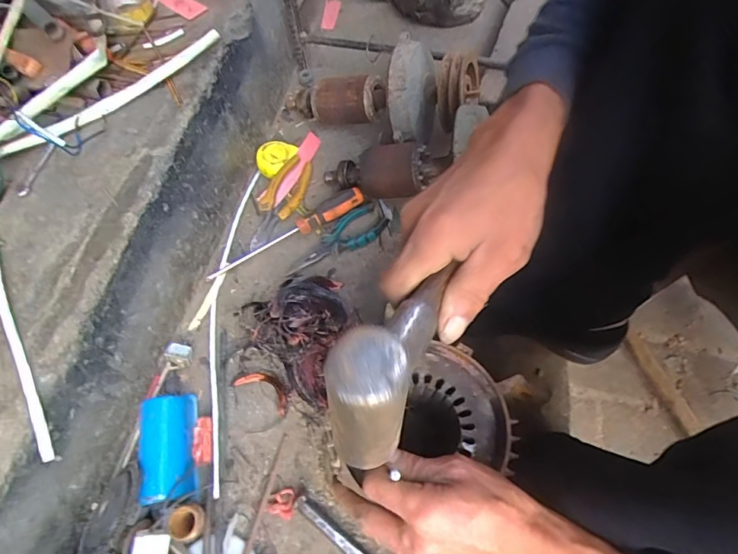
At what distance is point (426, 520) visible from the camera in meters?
0.298

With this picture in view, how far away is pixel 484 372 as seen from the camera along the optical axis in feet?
1.323

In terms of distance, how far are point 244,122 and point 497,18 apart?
53.5cm

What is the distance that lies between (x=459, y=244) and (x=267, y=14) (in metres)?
0.600

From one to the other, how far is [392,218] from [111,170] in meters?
0.366

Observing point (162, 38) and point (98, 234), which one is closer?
point (98, 234)

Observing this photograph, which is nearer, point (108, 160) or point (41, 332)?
point (41, 332)

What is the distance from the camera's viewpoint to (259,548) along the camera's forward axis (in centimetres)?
48.5

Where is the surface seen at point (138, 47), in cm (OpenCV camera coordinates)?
(-32.1, -31.9, 60.4)

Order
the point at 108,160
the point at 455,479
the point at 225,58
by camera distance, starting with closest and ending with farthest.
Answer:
the point at 455,479 → the point at 108,160 → the point at 225,58

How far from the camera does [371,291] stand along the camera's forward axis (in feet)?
2.014

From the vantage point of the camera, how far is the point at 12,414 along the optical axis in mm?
389

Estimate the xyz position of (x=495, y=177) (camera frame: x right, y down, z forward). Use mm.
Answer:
(75, -59, 257)

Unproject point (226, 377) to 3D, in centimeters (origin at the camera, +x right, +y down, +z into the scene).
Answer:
(-18.5, 13.0, 56.3)

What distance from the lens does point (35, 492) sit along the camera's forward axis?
0.413 m

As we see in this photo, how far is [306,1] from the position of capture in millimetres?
746

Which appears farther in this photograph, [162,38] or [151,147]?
[162,38]

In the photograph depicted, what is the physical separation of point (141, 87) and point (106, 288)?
27.1cm

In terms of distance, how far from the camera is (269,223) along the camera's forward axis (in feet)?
2.142

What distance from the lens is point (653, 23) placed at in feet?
0.820

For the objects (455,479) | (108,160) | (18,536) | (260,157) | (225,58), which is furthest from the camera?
(260,157)

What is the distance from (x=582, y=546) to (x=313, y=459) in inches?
12.56

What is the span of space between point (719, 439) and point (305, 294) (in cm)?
43.9
